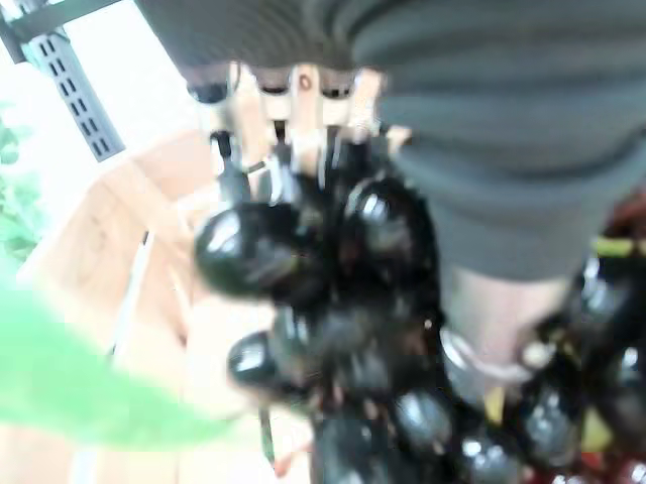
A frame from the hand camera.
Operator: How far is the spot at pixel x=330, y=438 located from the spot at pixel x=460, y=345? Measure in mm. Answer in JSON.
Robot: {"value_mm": 38}
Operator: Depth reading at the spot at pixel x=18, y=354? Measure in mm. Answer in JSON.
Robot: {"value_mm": 84}
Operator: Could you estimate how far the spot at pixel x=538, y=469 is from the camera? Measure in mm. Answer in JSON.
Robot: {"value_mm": 81}
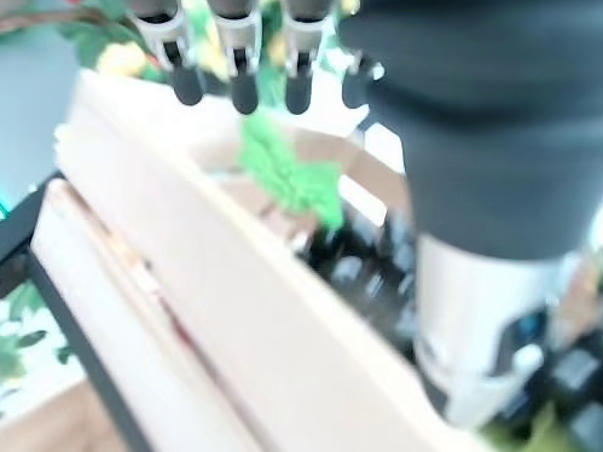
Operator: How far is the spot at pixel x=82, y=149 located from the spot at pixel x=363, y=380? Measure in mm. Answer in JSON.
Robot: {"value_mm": 175}
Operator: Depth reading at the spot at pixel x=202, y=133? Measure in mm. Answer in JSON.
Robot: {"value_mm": 222}
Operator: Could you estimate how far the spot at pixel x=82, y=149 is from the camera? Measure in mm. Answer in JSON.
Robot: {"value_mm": 194}
